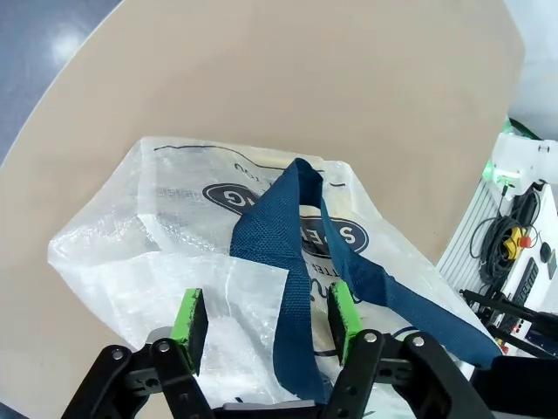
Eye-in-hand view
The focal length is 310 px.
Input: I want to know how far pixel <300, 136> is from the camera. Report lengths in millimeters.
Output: 348 mm
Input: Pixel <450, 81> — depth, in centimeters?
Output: 43.1 cm
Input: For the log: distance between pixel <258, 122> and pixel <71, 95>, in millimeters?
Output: 198 mm
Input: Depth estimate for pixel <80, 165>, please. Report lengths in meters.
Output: 0.260 m
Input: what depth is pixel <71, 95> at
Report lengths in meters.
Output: 0.237 m
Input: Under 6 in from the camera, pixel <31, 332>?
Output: no
